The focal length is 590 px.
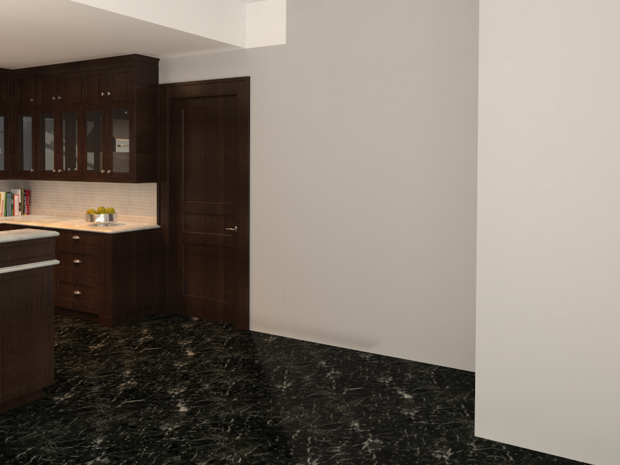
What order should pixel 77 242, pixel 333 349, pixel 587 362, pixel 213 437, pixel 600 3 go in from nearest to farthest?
1. pixel 600 3
2. pixel 587 362
3. pixel 213 437
4. pixel 333 349
5. pixel 77 242

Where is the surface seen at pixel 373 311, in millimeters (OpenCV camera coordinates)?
(517, 631, 4913)

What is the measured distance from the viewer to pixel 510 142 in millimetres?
3219

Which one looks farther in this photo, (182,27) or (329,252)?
(329,252)

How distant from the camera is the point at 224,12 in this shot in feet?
16.5

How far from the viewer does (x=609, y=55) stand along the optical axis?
292 cm

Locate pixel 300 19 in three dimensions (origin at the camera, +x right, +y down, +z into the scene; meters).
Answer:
(-0.08, -1.83, 4.99)

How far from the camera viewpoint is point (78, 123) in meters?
6.13

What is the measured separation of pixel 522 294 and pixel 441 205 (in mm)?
1372

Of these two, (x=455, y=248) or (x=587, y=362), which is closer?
(x=587, y=362)

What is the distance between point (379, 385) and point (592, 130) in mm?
2236

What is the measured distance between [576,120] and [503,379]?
4.79ft

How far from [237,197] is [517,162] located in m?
2.92

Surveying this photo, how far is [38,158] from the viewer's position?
653 centimetres

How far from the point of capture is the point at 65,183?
6780mm

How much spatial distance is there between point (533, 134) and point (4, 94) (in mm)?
5858

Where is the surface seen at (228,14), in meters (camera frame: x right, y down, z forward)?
(-0.72, -1.91, 5.07)

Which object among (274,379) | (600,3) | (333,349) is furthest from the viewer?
(333,349)

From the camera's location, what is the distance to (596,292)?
309cm

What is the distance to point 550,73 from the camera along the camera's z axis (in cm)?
307

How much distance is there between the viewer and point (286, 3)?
505cm

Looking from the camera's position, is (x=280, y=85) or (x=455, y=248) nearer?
(x=455, y=248)

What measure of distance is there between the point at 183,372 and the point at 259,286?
1.23 meters
